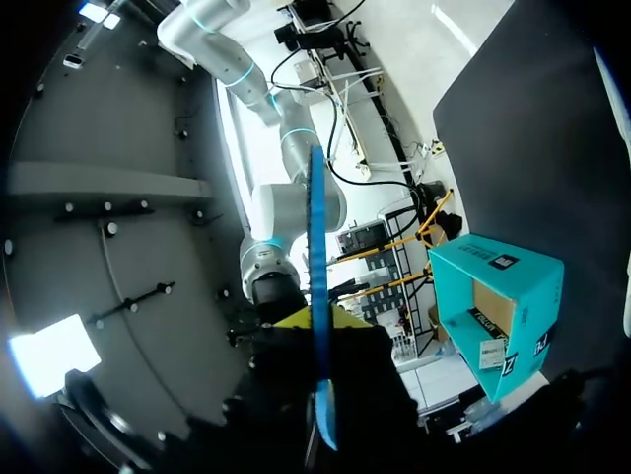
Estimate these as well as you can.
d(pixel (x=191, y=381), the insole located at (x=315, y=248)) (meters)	3.01
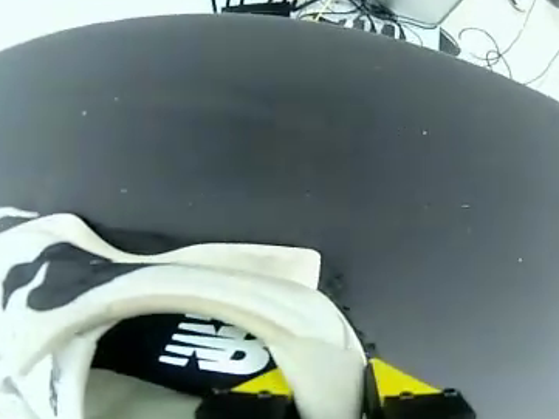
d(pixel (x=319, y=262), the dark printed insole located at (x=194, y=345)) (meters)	0.08
